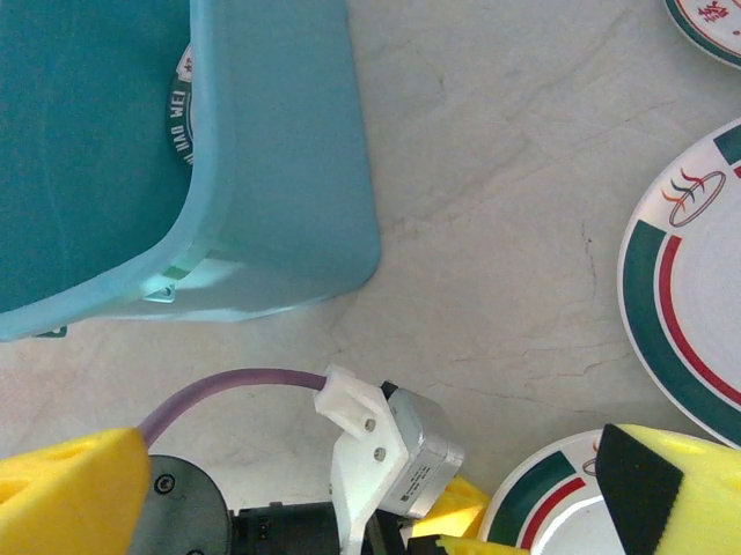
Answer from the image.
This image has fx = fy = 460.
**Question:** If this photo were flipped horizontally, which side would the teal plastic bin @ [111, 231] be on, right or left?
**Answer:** right

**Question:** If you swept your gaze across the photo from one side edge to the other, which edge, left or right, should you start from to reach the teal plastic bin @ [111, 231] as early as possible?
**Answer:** left

